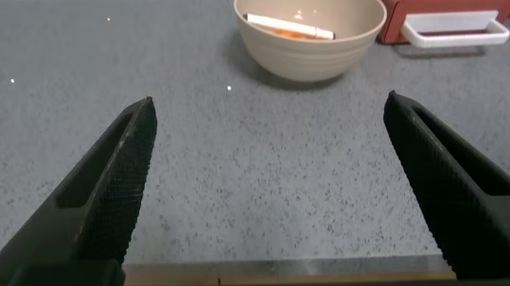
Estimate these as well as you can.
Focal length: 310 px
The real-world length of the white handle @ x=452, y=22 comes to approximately 15.5 cm.
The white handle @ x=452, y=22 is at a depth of 48.5 cm.
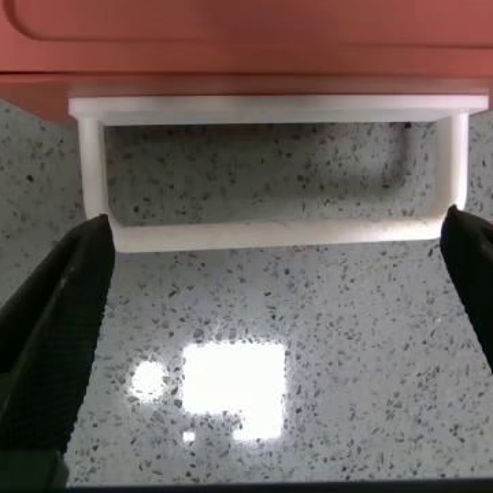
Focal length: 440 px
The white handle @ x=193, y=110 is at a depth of 14.9 cm.
